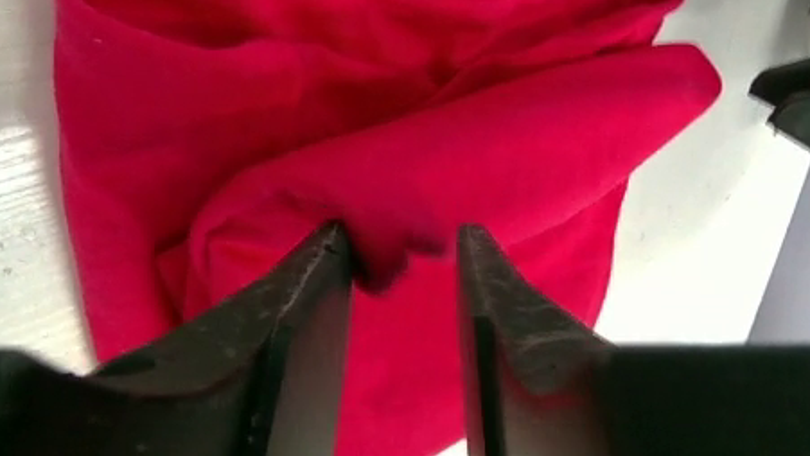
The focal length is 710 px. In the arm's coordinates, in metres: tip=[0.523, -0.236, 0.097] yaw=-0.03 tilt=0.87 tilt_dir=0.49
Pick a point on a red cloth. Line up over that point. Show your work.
Red cloth: at (281, 65)
Spot straight below the gripper: (285, 168)
Gap right in the picture ≈ 0.011 m
Gap up in the picture ≈ 0.019 m
Picture right, in the arm's axes = (cos(yaw), sin(yaw)) = (cos(-0.03), sin(-0.03)) = (1.000, -0.030)
Picture up, in the arm's axes = (-sin(yaw), cos(yaw)) = (0.030, 1.000)
Move = gap right × picture right + gap up × picture up = 0.011 × (1.000, -0.030) + 0.019 × (0.030, 1.000) = (0.012, 0.019) m
New position = tip + move = (0.523, -0.236) + (0.012, 0.019) = (0.535, -0.217) m
Distance to move = √(0.012² + 0.019²) = 0.022 m
Lined up to begin with (within 0.02 m)? 0.022 ≥ 0.02, so no
